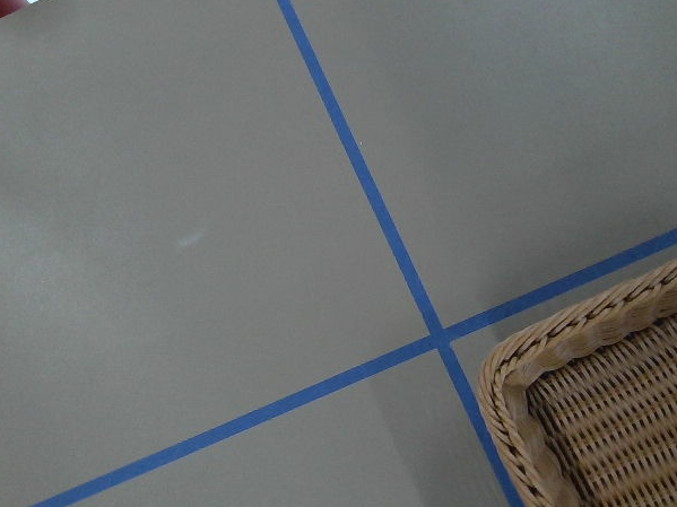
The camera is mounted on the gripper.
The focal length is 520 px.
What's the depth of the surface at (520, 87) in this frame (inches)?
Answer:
16.2 in
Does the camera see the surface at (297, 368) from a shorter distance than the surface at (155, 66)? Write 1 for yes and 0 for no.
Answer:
1
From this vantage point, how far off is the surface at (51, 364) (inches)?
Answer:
15.7 in
